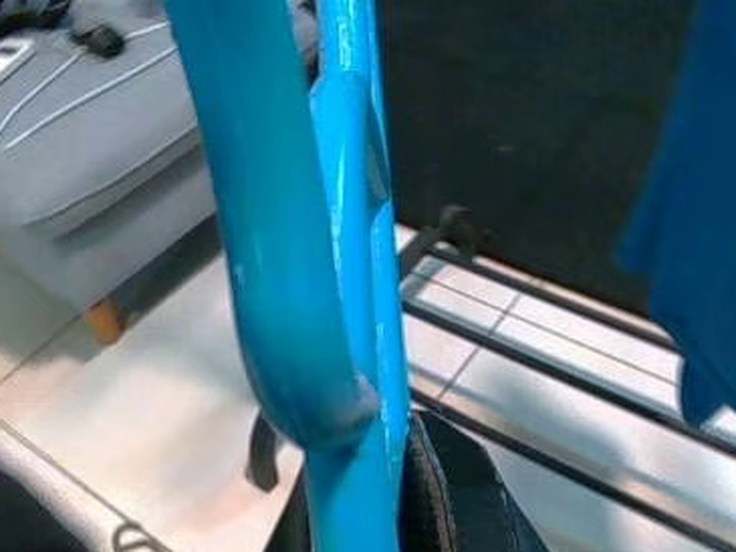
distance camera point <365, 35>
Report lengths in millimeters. Maybe 110mm.
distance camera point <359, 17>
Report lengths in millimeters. Maybe 113mm.
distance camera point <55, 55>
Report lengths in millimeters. Maybe 1173mm.
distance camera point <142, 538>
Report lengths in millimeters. Maybe 965mm.
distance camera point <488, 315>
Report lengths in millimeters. Maybe 1182mm.
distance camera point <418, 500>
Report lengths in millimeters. Maybe 80mm.
